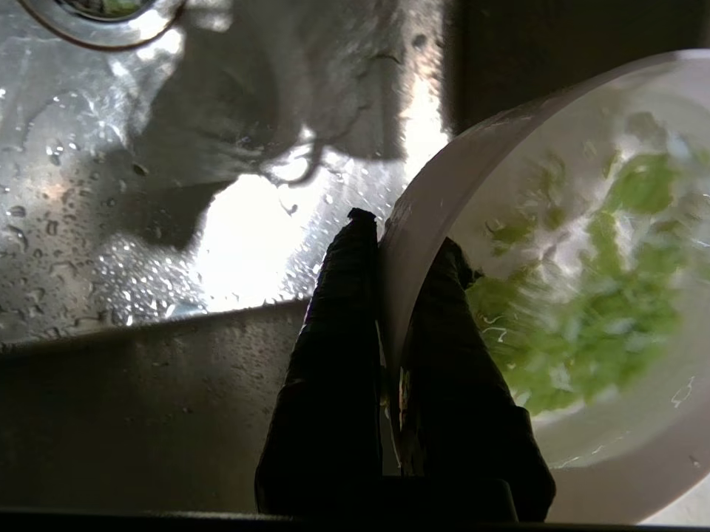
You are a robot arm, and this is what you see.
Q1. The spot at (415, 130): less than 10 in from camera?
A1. Nope.

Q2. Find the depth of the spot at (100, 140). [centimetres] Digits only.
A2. 34

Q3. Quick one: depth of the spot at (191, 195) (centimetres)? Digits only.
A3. 37

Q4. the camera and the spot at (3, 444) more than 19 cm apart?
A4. Yep.

